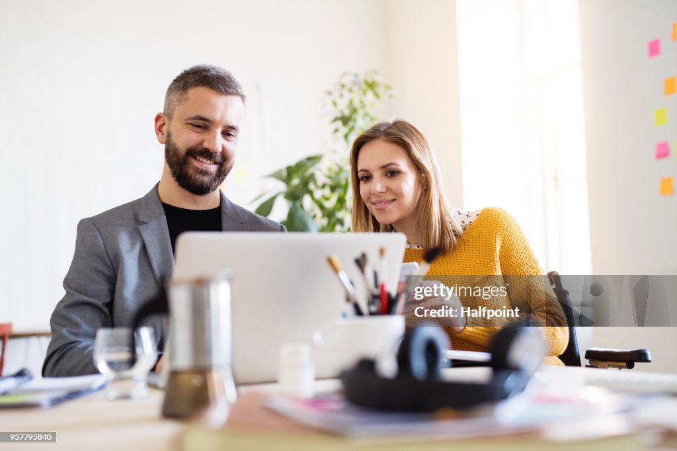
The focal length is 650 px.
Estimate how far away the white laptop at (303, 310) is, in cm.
110.2
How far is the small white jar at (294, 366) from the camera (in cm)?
94.7
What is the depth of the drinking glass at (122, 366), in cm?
100.3
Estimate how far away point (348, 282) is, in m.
1.037
